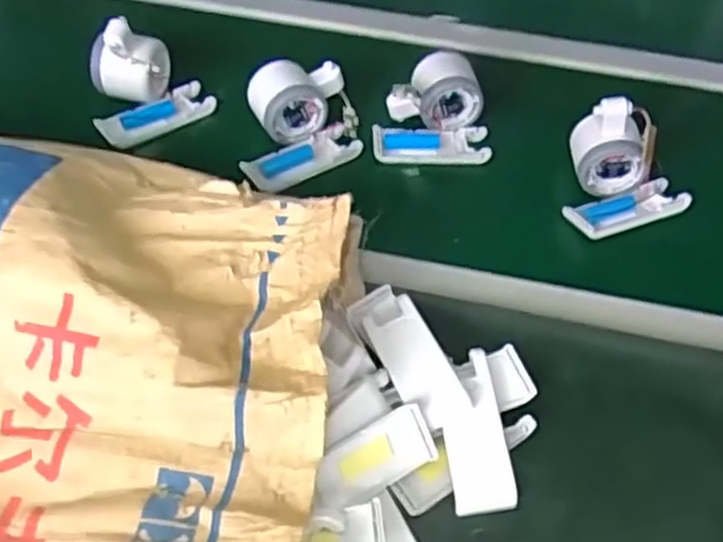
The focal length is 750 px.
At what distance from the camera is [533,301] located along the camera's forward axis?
0.594 m

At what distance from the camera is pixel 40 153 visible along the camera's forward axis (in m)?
0.524

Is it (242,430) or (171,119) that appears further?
(171,119)

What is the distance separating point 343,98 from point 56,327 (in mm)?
363

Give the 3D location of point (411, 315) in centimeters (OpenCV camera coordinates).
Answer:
(3.5, 3.1, 51.9)

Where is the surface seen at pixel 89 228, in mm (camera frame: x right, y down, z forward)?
(-174, -27, 483)

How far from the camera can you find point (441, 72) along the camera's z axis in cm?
68.9

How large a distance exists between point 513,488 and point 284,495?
0.477ft

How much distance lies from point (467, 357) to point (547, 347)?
62 mm

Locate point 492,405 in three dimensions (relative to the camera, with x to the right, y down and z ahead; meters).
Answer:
(0.084, 0.086, 0.478)

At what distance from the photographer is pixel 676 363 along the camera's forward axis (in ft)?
1.687

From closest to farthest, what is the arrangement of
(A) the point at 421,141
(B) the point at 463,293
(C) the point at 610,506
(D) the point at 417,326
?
(C) the point at 610,506 < (D) the point at 417,326 < (B) the point at 463,293 < (A) the point at 421,141

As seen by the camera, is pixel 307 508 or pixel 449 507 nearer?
pixel 307 508

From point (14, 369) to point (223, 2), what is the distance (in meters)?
0.504

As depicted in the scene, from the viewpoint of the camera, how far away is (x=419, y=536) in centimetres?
45.0

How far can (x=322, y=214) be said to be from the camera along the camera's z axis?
1.627 ft

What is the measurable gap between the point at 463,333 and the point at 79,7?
0.619 metres

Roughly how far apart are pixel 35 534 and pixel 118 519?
0.045m

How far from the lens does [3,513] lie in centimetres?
42.1

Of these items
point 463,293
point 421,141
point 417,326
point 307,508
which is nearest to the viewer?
point 307,508

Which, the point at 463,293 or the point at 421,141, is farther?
the point at 421,141

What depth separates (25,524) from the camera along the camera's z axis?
16.39 inches

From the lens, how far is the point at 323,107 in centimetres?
67.8
